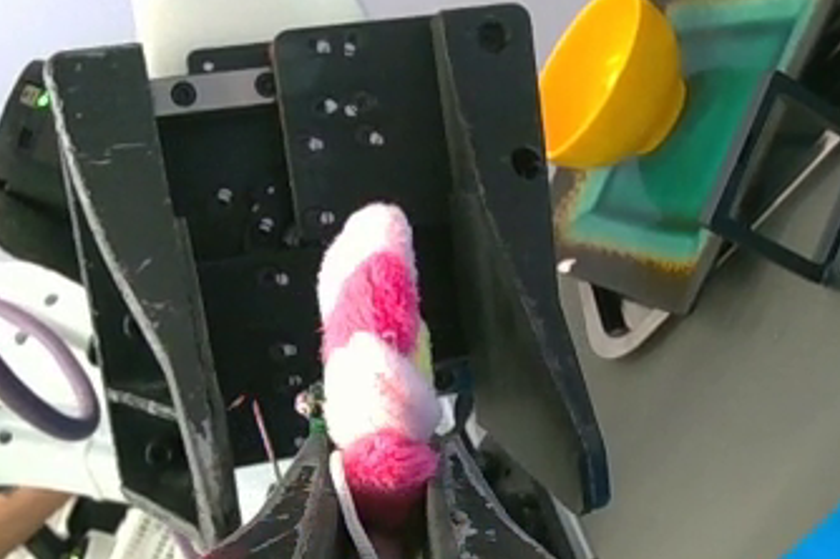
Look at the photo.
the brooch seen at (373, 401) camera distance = 12 cm
